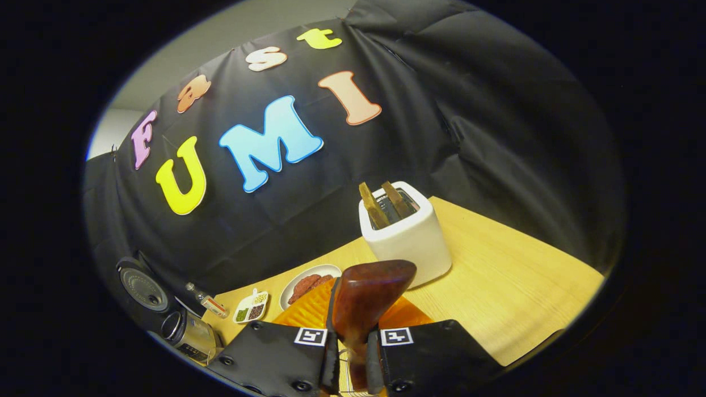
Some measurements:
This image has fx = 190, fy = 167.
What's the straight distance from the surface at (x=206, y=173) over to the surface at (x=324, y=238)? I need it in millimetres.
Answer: ~574 mm.
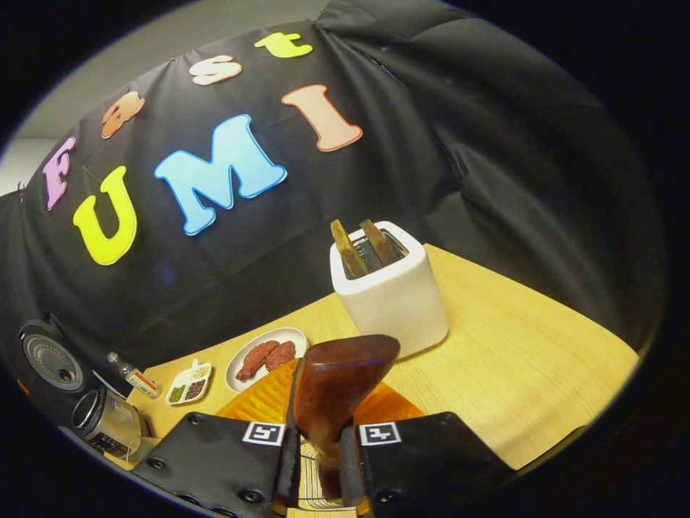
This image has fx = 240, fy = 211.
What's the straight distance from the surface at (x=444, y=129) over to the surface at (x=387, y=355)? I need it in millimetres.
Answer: ~787 mm.
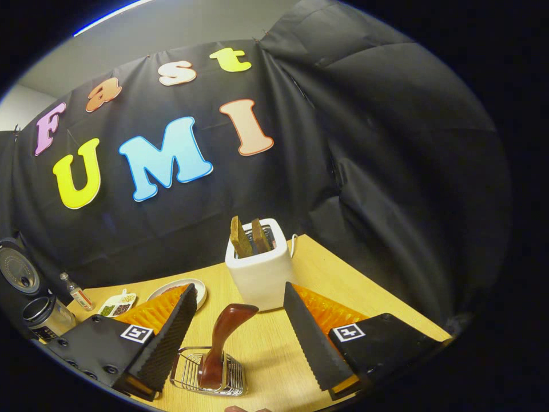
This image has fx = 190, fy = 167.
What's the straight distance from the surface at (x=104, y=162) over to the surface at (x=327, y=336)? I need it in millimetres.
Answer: ~871 mm.
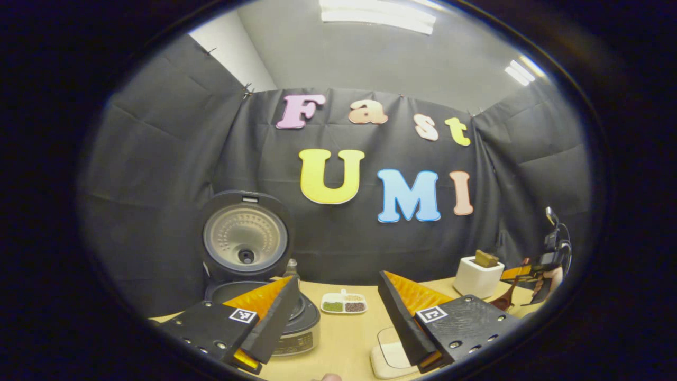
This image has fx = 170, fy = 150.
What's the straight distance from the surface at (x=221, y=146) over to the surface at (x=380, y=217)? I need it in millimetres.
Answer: ~1058 mm.
